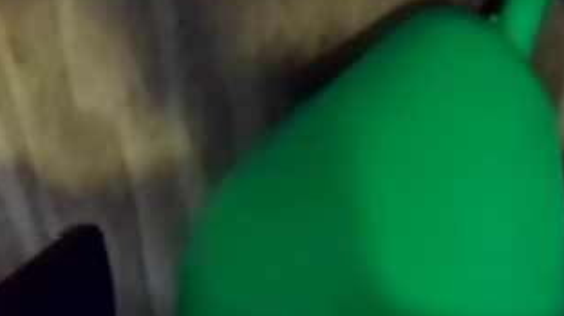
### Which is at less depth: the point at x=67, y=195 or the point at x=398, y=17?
the point at x=398, y=17

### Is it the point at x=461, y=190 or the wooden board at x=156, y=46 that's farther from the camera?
the wooden board at x=156, y=46

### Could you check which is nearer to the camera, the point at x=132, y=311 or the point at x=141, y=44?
the point at x=141, y=44

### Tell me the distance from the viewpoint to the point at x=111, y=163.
0.151 metres

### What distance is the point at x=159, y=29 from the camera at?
0.136 metres

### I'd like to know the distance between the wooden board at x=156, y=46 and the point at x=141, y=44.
0.003 metres

